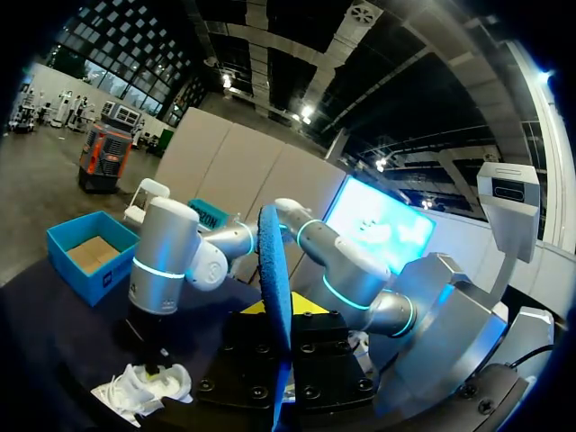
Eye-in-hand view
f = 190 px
I'm trying to figure out if the spot at (349, 96) or the spot at (194, 163) is closer to the camera. Which?
[A] the spot at (194, 163) [B] the spot at (349, 96)
Answer: A
Let me check the distance from the spot at (335, 94) to the spot at (349, 96).
[A] 0.24 m [B] 0.46 m
Answer: B
Please tell me whether the spot at (354, 338) or the spot at (271, 101) is farther from the camera.
[A] the spot at (354, 338) [B] the spot at (271, 101)
Answer: B
In this image, is the spot at (216, 326) over 2 m away from the camera?
[A] Yes [B] No
Answer: B
